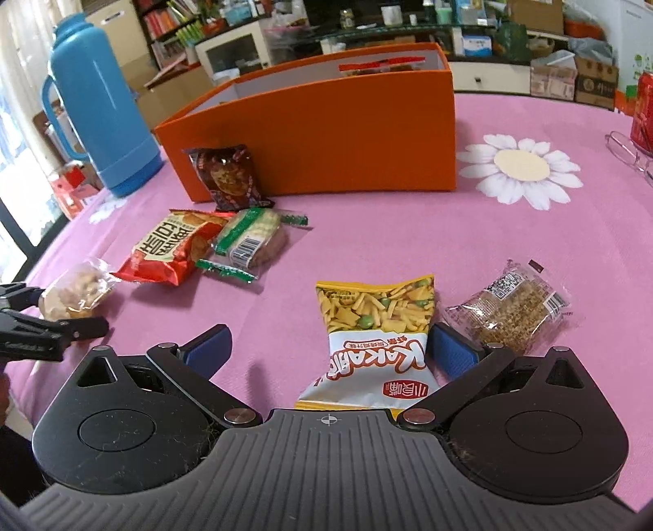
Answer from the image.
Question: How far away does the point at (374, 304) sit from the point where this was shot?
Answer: about 135 mm

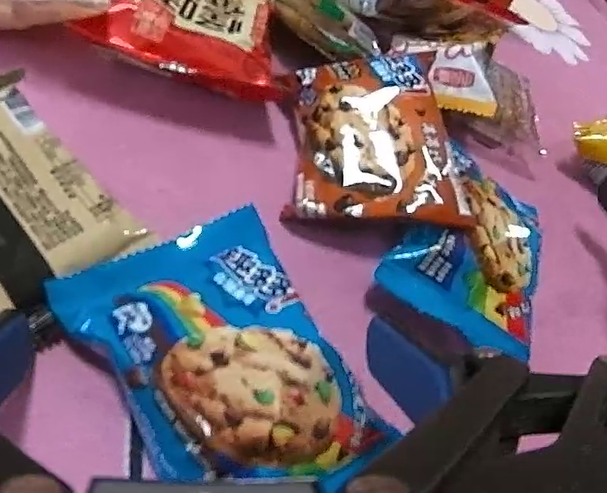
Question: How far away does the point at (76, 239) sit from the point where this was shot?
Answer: about 162 mm

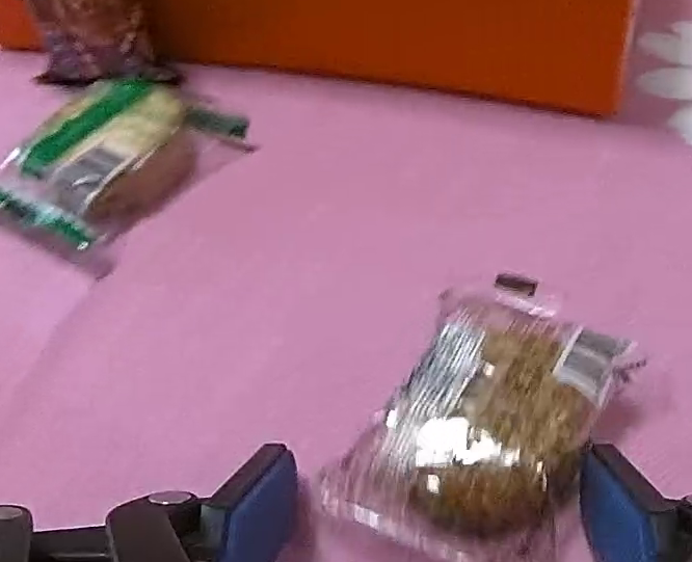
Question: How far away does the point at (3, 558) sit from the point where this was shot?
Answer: about 79 mm

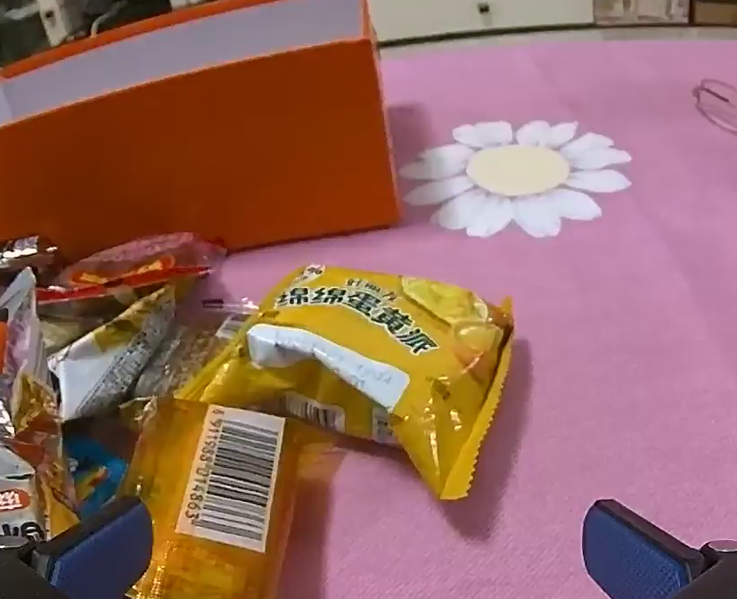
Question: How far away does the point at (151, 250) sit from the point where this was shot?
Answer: about 289 mm

